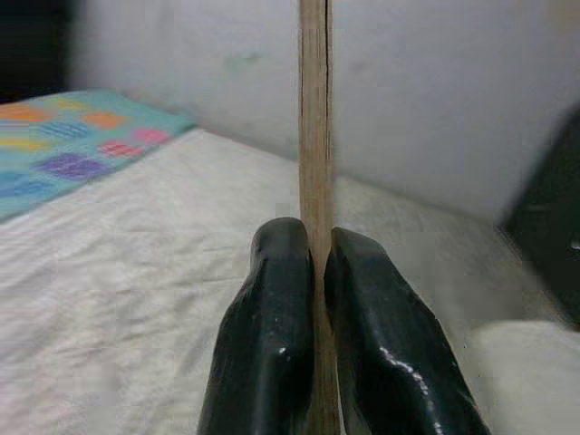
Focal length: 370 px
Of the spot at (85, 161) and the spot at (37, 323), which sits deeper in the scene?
spot at (85, 161)
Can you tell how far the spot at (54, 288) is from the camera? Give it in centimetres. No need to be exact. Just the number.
57
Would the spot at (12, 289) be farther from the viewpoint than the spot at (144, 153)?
nope
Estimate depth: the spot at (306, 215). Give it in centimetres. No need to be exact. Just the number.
9
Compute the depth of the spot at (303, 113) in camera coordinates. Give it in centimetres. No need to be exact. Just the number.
10
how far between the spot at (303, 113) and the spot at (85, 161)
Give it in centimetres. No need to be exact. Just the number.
101
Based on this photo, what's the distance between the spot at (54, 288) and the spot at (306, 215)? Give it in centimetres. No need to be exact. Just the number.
62
